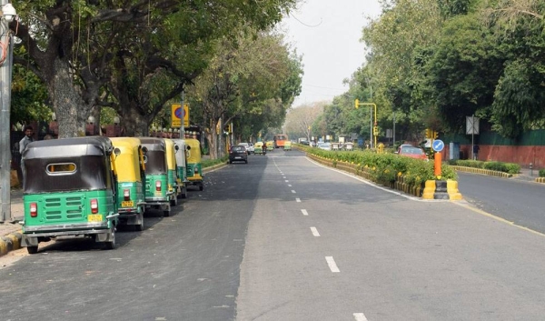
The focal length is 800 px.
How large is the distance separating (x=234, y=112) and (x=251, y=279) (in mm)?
65930

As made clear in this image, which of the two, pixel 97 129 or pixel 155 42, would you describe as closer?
pixel 155 42

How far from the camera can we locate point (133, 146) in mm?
19391

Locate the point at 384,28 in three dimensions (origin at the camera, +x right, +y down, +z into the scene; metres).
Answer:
(10.16, -11.93, 72.75)

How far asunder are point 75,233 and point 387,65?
63357 mm

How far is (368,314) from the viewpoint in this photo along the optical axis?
9109 millimetres

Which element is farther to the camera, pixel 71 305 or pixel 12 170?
pixel 12 170

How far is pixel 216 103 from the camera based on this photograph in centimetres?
6825

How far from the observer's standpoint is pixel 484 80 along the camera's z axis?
194ft

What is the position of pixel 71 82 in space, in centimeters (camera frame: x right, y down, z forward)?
(-613, -238, 2448)

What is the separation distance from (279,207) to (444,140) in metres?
57.1

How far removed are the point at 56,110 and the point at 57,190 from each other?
31.4ft

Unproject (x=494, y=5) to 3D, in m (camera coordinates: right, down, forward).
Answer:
(13.80, -9.65, 49.91)

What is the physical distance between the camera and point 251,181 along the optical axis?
1614 inches

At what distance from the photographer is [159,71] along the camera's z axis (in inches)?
1606

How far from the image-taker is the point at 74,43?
2644 centimetres

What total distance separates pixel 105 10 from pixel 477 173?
37.2 meters

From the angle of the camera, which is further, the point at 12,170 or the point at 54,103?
the point at 12,170

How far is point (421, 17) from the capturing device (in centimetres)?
7275

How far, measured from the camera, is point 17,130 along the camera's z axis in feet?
116

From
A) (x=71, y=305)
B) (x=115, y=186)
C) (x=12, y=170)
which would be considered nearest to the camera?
(x=71, y=305)

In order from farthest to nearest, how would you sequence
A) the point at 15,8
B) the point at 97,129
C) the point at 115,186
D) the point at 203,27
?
the point at 97,129 → the point at 203,27 → the point at 15,8 → the point at 115,186

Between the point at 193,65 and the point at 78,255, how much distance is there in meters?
20.2
